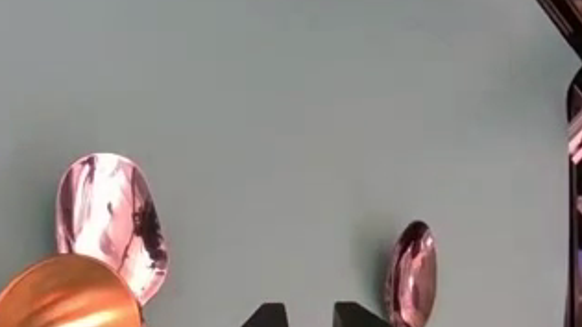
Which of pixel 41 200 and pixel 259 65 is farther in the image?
pixel 259 65

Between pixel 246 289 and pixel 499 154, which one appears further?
pixel 499 154

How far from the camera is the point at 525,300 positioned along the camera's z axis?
0.368 m

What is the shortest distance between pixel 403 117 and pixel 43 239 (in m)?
0.224

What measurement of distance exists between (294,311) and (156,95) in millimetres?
100

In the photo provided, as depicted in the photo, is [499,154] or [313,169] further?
[499,154]

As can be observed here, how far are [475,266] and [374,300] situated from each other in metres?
0.097

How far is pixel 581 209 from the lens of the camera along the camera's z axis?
0.668 metres

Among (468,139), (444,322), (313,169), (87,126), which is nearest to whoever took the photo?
(87,126)

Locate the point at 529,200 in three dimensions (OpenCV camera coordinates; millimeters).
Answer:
(163, 26, 420)

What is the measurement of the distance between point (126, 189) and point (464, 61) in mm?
306

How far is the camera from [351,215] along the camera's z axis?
0.282 meters

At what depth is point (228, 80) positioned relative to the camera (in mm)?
259

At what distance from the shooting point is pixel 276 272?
0.236m

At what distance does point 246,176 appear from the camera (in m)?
0.244

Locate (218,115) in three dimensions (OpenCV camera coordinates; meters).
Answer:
(-0.030, -0.019, 0.246)

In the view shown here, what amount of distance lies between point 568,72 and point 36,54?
1.615 feet

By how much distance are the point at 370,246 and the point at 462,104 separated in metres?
0.158

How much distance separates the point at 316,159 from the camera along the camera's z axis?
279 millimetres

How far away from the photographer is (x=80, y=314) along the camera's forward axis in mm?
149

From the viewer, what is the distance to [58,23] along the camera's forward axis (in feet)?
0.687

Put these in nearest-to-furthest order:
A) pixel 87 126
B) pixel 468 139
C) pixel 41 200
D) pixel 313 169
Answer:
1. pixel 41 200
2. pixel 87 126
3. pixel 313 169
4. pixel 468 139

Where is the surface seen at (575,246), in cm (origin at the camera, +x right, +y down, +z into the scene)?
(20.6, 6.1, 44.5)
